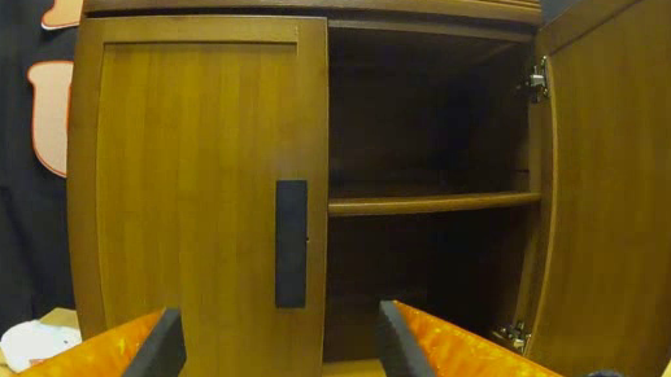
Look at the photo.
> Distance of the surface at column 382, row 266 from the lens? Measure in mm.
~832 mm
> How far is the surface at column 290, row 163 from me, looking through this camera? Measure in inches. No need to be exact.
~16 in
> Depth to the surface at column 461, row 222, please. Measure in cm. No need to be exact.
~71 cm
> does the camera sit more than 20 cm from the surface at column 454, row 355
no
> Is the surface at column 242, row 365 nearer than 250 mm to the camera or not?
no
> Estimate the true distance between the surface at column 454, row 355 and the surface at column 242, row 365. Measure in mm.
~398 mm
